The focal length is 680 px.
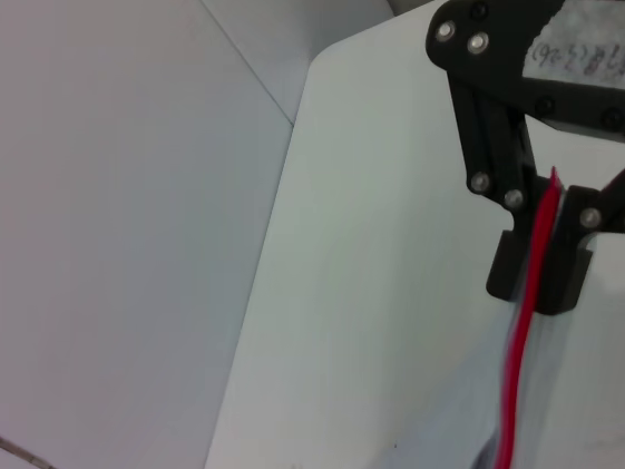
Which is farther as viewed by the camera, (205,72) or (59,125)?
(205,72)

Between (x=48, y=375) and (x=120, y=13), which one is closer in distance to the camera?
(x=48, y=375)

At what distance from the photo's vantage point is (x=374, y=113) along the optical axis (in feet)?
2.02

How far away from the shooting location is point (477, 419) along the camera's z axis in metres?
0.38

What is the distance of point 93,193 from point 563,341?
29.5 cm

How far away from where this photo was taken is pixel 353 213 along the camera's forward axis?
1.785 feet

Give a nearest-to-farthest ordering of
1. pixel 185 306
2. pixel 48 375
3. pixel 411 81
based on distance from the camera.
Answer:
pixel 48 375 → pixel 185 306 → pixel 411 81

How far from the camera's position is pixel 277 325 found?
0.51m

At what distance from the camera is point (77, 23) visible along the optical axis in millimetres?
449

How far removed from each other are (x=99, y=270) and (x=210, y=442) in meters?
0.15

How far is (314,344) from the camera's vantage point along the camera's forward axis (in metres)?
0.48

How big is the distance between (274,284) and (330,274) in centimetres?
5.3

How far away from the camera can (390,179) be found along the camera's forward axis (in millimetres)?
545

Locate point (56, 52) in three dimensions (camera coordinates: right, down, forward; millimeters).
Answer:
(-160, -114, 428)

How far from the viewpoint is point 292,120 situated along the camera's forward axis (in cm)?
67.6

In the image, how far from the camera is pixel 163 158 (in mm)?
494

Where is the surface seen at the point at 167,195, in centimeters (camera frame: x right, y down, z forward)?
(-10.5, -2.8, 49.0)

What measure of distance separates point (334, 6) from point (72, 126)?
18.47 inches

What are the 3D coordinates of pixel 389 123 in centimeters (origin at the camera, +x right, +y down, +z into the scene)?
(6.7, -9.7, 59.2)

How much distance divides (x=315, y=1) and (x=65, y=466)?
573 millimetres

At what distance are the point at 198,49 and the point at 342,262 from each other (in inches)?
8.46

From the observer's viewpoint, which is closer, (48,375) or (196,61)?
(48,375)

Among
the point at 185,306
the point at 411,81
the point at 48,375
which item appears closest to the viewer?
the point at 48,375
